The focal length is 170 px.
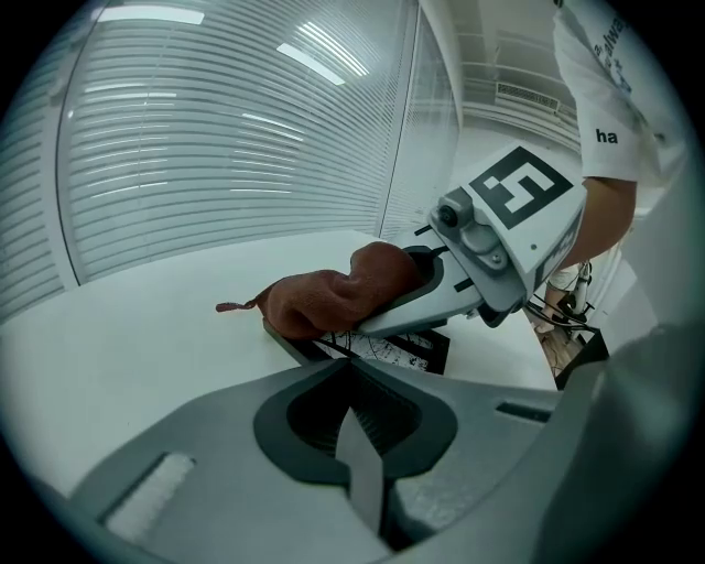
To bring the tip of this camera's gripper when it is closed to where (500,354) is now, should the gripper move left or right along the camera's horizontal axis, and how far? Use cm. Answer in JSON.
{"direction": "right", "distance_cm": 21.0}

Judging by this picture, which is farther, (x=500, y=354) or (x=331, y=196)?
(x=331, y=196)

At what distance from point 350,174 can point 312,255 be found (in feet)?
1.32

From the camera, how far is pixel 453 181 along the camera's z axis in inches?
86.68

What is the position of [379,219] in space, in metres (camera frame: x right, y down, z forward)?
(0.139, -0.321, 0.844)

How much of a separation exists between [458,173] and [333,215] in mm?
2785

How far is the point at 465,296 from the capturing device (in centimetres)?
10.5

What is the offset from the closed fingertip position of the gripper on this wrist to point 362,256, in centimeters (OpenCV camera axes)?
(0.1, -7.6, 4.0)

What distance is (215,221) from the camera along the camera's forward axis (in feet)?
0.94

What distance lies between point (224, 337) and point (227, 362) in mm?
29

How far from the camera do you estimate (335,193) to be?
53.5 centimetres

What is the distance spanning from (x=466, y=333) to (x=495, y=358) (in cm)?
5.6

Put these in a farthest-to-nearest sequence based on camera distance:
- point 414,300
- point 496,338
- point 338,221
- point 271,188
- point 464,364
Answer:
1. point 338,221
2. point 271,188
3. point 496,338
4. point 464,364
5. point 414,300

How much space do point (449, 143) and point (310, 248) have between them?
93.02 inches

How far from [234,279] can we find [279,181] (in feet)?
0.98

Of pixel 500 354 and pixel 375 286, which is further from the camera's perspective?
pixel 500 354

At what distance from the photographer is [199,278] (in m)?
0.18

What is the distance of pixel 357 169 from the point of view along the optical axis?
56.5cm

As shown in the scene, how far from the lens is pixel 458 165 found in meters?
2.10

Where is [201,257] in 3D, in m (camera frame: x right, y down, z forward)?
(-0.272, -0.041, 0.235)

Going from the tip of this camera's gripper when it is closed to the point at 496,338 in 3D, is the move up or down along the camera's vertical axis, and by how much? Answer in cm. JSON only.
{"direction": "down", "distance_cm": 4.4}

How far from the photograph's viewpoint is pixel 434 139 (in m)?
1.05

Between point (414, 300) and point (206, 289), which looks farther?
point (206, 289)

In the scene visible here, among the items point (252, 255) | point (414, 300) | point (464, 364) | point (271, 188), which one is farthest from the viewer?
point (271, 188)

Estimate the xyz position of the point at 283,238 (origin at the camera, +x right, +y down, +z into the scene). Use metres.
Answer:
(-0.180, -0.108, 0.405)

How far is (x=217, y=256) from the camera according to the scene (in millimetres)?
252

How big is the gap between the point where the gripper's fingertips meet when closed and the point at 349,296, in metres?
0.05
